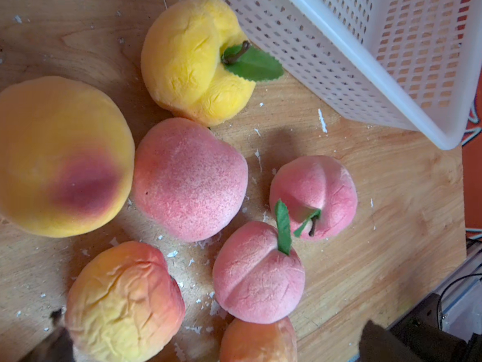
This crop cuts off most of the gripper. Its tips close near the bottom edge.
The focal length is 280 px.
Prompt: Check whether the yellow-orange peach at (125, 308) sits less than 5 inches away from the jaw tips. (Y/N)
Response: Y.

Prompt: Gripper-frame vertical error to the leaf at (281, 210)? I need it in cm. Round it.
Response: Down 2 centimetres.

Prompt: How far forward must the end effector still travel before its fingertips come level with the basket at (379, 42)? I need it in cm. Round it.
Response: Around 31 centimetres.

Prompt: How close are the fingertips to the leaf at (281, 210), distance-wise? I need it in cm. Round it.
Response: Around 13 centimetres.

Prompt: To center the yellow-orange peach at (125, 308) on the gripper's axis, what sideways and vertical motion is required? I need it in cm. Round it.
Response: Left 5 centimetres, down 4 centimetres.

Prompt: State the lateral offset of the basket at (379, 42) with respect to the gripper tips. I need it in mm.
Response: Right 212 millimetres.

